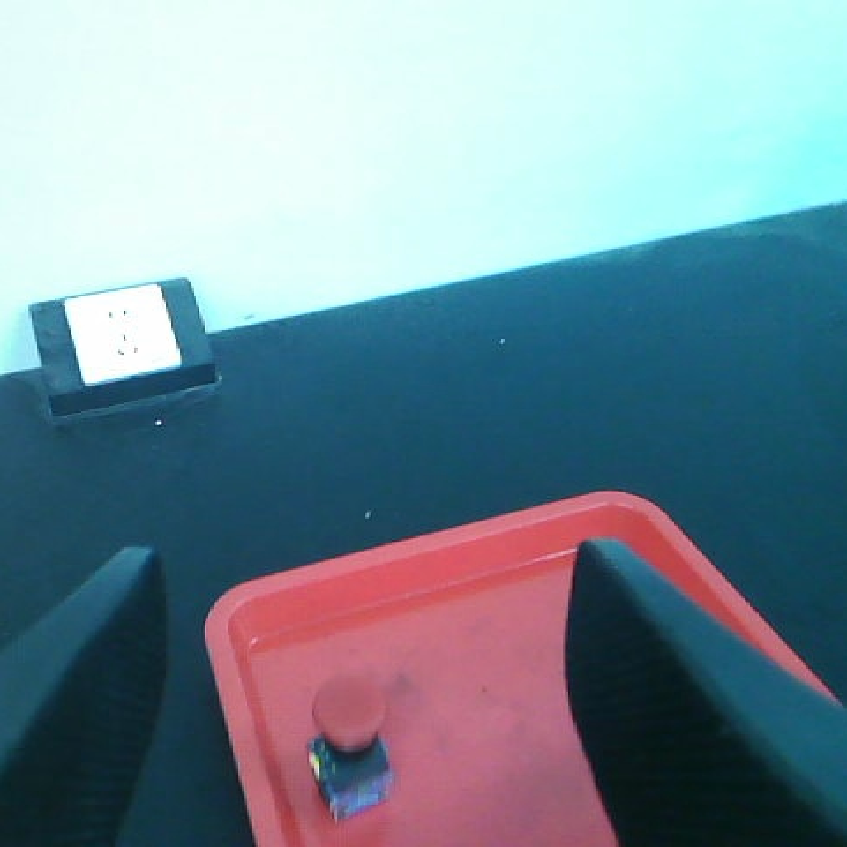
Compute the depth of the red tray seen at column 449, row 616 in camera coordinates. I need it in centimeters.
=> 58.7 centimeters.
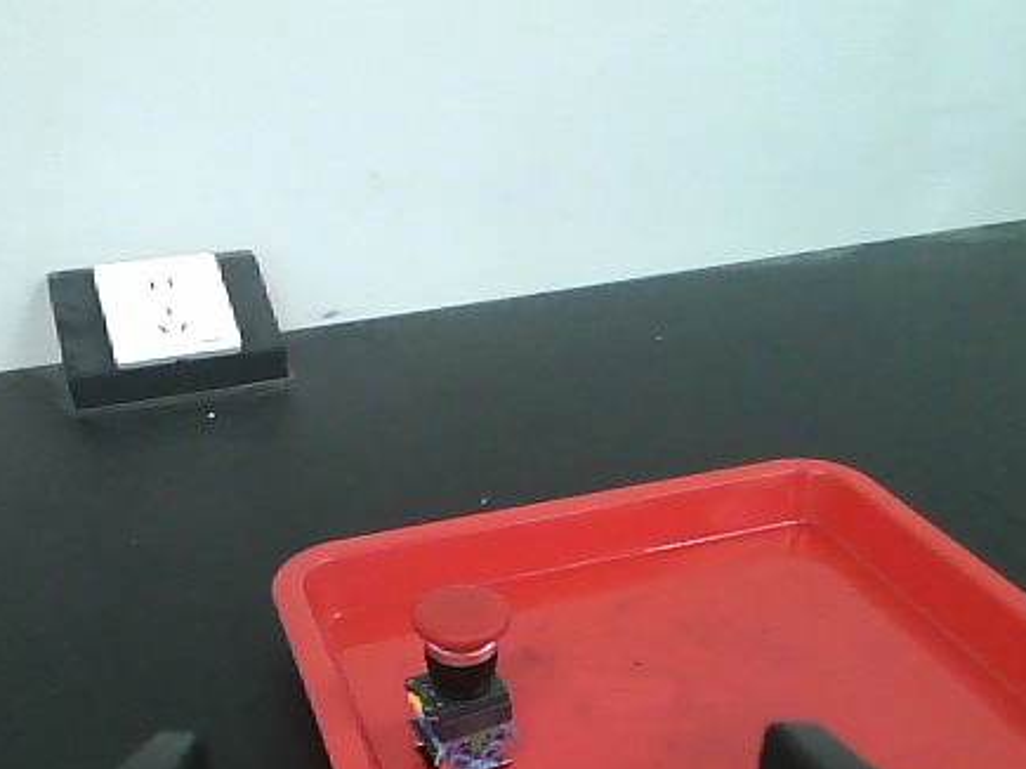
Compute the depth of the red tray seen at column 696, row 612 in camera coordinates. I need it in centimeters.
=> 59.0 centimeters.
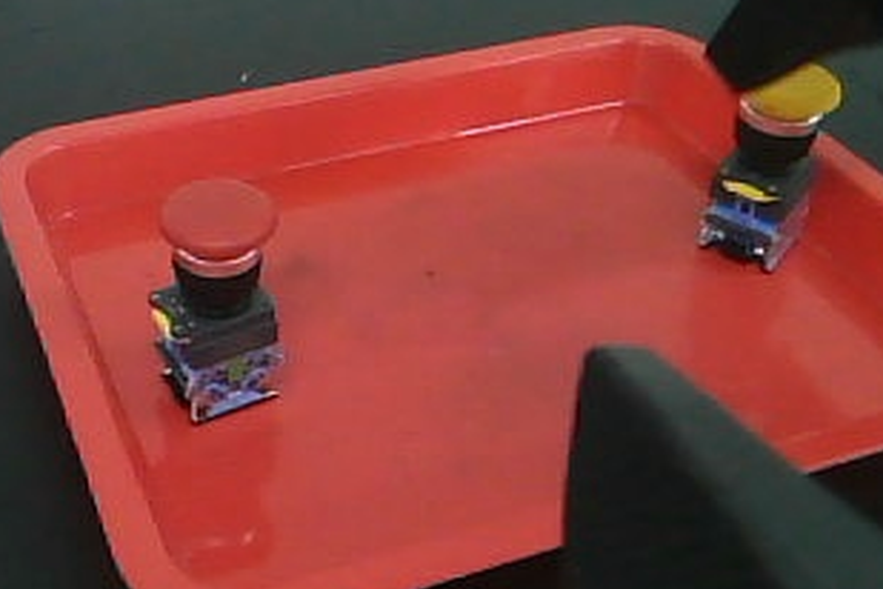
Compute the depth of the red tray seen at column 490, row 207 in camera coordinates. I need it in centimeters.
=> 59.3 centimeters.
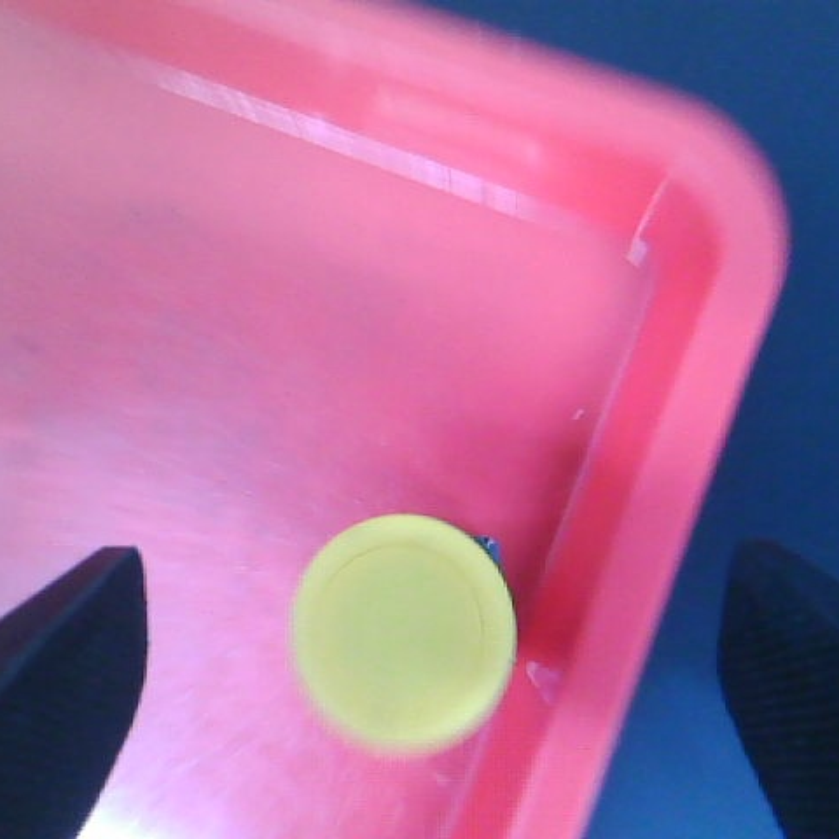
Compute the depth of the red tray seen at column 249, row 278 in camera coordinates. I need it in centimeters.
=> 24.3 centimeters.
